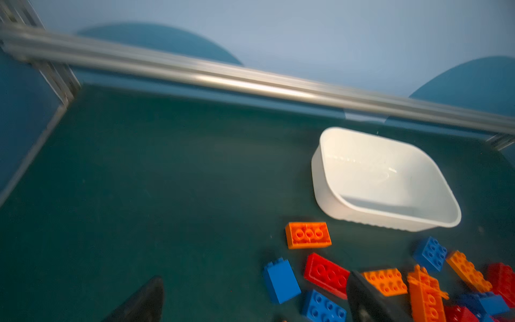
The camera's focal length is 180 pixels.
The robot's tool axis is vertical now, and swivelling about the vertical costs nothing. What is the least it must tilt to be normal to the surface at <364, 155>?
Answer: 78°.
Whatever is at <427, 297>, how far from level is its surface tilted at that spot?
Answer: 3°.
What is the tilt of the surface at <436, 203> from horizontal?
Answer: 83°.
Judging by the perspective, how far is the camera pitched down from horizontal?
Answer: 52°.
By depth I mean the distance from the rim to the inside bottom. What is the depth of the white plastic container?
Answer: 61 mm.
